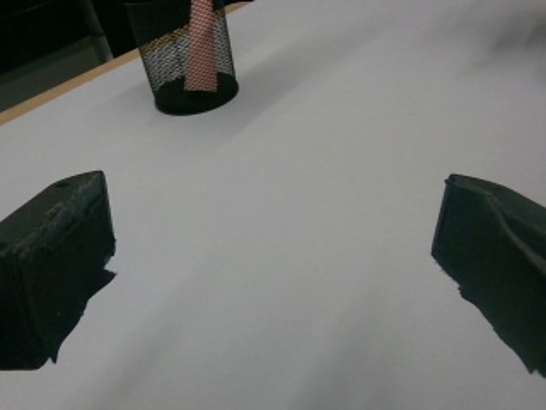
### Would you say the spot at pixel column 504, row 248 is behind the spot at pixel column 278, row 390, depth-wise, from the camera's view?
Nope

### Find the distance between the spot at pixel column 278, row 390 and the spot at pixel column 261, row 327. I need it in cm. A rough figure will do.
About 3 centimetres

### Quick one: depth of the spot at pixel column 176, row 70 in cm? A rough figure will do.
About 31 centimetres

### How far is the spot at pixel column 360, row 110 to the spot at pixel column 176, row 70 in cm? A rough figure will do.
About 16 centimetres

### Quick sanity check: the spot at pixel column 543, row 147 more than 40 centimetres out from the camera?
Nope

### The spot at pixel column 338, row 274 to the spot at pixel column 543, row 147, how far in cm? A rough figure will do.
About 17 centimetres

